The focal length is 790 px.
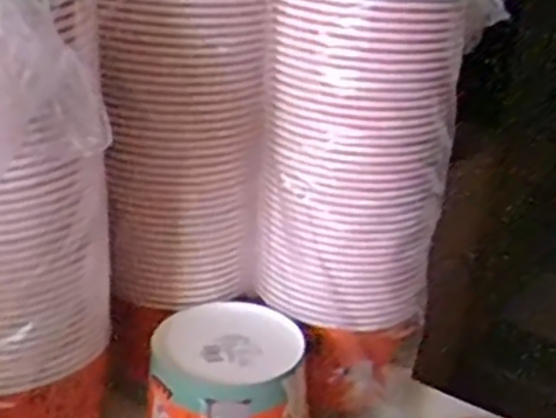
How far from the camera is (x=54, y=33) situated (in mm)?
492

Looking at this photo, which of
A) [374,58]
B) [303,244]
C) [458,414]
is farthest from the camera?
[458,414]

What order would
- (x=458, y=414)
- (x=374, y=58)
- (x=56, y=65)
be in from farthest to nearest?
(x=458, y=414), (x=374, y=58), (x=56, y=65)

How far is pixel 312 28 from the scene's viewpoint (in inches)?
24.98

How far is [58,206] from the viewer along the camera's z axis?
0.562m

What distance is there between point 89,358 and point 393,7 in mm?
369

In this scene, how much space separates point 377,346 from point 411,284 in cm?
6.9

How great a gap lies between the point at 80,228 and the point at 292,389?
22.3 centimetres

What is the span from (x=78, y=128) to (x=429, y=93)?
0.302 metres

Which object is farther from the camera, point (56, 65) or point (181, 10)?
point (181, 10)

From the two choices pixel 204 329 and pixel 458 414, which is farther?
pixel 458 414

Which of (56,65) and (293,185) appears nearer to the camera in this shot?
(56,65)

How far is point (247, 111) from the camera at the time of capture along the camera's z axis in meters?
0.685

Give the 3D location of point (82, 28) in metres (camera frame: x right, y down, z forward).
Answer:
(-0.131, -0.121, 0.537)

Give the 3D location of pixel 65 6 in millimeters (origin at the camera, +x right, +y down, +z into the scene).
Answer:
(-139, -132, 521)

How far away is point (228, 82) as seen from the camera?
670mm

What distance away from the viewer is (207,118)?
680 millimetres

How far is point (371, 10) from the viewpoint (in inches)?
23.89

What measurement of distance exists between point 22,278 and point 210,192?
0.639 feet

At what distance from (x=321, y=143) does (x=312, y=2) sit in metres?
0.113

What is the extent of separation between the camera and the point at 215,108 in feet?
2.224

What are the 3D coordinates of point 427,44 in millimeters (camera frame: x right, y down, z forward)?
(121, -133, 642)

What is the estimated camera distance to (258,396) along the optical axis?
63.9cm
